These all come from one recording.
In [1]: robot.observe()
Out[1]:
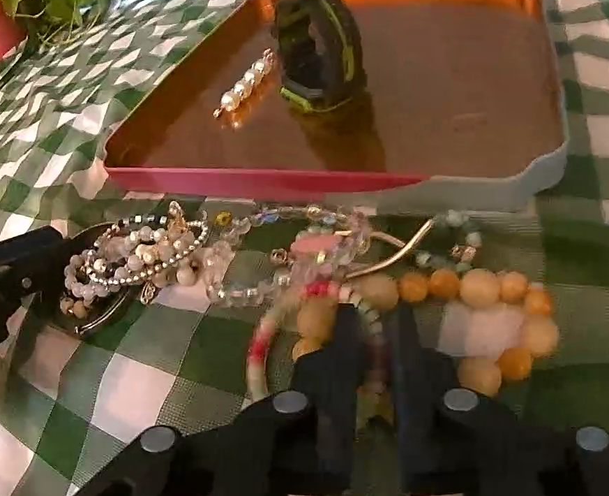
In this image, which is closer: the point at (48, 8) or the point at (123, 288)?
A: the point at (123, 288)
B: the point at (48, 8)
A: the point at (123, 288)
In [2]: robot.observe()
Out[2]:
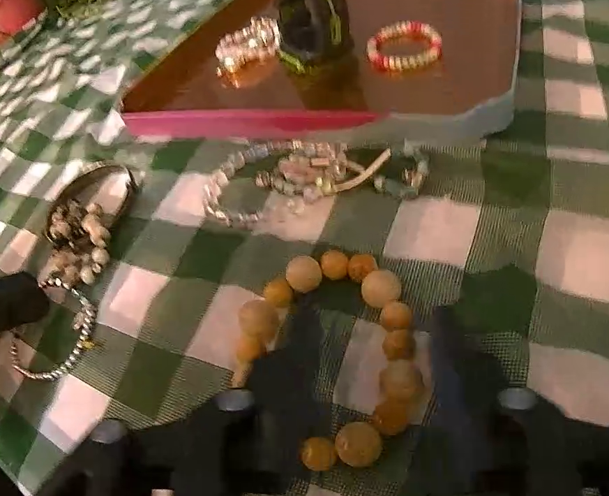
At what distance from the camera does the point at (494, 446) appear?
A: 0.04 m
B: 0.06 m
B: 0.06 m
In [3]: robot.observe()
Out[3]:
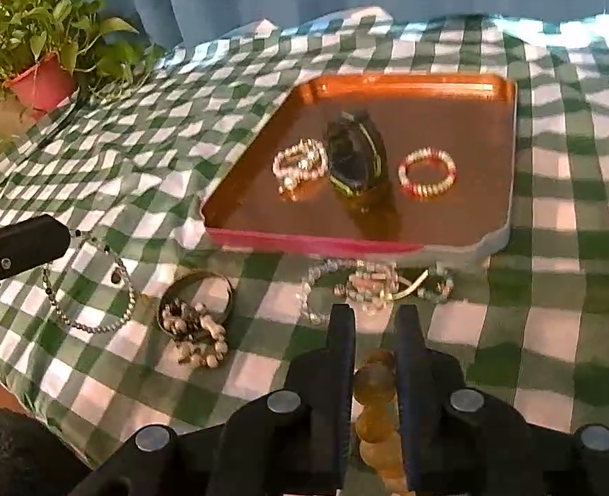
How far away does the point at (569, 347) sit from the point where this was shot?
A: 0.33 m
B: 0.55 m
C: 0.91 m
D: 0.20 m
D: 0.20 m
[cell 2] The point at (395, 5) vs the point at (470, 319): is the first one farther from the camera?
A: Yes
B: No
A: Yes
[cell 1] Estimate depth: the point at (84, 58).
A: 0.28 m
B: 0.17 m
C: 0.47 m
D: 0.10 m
C: 0.47 m
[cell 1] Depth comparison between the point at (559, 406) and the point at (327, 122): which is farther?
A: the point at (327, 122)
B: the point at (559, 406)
A: the point at (327, 122)
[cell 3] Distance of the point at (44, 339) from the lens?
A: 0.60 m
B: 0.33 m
B: 0.33 m
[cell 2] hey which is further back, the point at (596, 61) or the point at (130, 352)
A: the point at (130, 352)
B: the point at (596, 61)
B: the point at (596, 61)
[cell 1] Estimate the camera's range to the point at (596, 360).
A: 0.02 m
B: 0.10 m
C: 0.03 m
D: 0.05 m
B: 0.10 m
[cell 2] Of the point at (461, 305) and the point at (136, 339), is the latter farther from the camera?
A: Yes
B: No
A: Yes
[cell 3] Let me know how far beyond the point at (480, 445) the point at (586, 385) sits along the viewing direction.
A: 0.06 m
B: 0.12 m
B: 0.12 m
